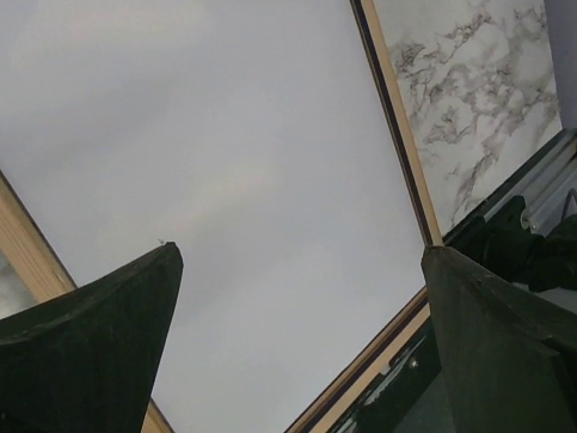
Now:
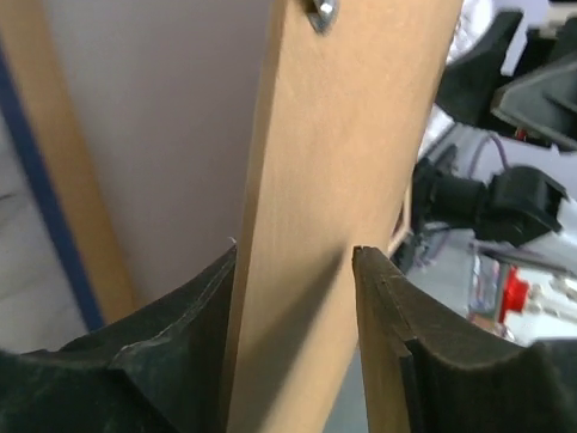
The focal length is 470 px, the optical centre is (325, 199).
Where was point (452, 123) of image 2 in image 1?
[515, 176]
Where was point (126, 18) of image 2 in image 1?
[96, 204]
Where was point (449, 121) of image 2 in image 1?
[507, 174]
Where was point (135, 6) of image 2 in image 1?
[103, 195]
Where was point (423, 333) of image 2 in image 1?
on the gripper
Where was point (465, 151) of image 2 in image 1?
[544, 196]
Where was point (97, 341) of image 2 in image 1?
on the gripper
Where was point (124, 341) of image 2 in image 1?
on the gripper
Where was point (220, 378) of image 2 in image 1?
on the gripper
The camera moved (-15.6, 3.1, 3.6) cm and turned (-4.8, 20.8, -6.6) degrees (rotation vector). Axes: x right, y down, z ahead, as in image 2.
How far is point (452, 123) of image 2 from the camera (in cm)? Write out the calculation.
Match in image 1: (515, 176)
Lens distortion: small
Corrected for the turn = (515, 176) rotated by (4.8, -20.8, 6.6) degrees = (339, 150)
Disparity in x = 339 − 452 = -113 px
Pixels from centre = 339 − 325 = 14 px
Depth = (focal length × move right − pixels from centre × move ahead) / disparity = (470 × (-15.6) − 14 × 3.6) / (-113) = (-7332 − 50.4) / (-113) = -7382.4 / (-113) = 65.3 cm
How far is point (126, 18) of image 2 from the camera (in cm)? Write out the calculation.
Match in image 1: (96, 204)
Lens distortion: small
Corrected for the turn = (96, 204) rotated by (4.8, -20.8, 6.6) degrees = (-173, 113)
Disparity in x = -173 − 126 = -299 px
Pixels from centre = -173 − 325 = -498 px
Depth = (focal length × move right − pixels from centre × move ahead) / disparity = (470 × (-15.6) − (-498) × 3.6) / (-299) = (-7332 − (-1792.8)) / (-299) = -5539.2 / (-299) = 18.5 cm
